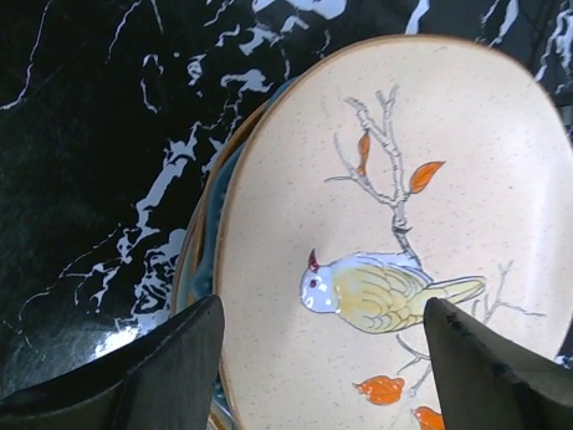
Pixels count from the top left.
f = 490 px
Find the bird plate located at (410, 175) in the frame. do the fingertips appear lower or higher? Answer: lower
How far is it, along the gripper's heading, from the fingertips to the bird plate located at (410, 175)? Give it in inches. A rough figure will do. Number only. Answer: 3
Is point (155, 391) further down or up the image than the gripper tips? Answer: down
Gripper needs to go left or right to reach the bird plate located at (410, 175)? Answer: right
